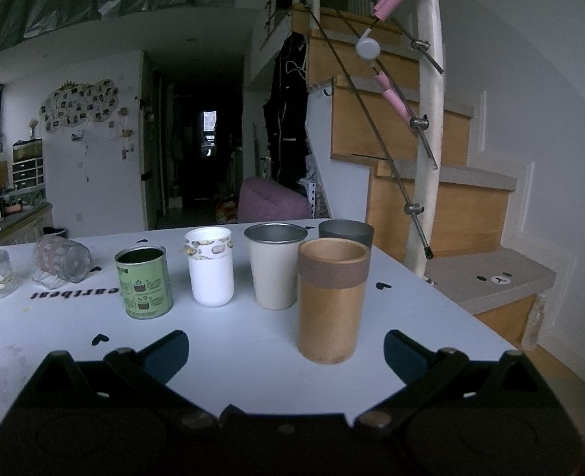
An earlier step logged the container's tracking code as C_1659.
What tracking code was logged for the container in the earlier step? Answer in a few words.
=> C_1659
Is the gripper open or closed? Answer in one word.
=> Open
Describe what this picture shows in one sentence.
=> An open black gripper faces a pale table holding several cups and containers, including a green one, a white one and a tan one with a brown band, with wooden stairs and a doorway behind.
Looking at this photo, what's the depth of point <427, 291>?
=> It's roughly 0.45 metres from the lens.
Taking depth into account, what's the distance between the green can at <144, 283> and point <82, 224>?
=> Around 2.86 metres, point to point.
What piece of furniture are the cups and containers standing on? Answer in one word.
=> Table
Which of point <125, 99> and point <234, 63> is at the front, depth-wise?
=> Point <125, 99> is nearer.
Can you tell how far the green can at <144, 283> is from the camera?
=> The depth is 0.34 metres.
